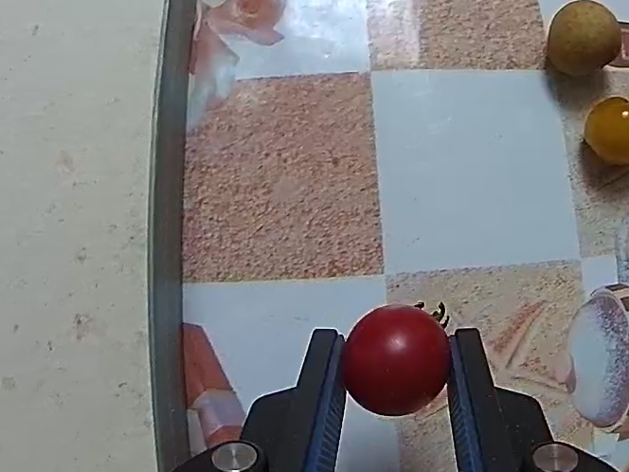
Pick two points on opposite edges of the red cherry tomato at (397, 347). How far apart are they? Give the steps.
True size ~ 2.3 cm
Opposite edges: (397, 304), (397, 417)
Size in pixels = 417 - 304 = 113 px
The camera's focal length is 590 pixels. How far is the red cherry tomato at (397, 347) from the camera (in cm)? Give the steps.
Depth = focal length * true size / size in pixels = 590 * 2.3 / 113 = 12.0 cm
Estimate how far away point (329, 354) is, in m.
0.11
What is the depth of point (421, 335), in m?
0.11
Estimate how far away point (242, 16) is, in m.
0.19
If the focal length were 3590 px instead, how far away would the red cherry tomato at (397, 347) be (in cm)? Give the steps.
Depth = focal length * true size / size in pixels = 3590 * 2.3 / 113 = 73.1 cm
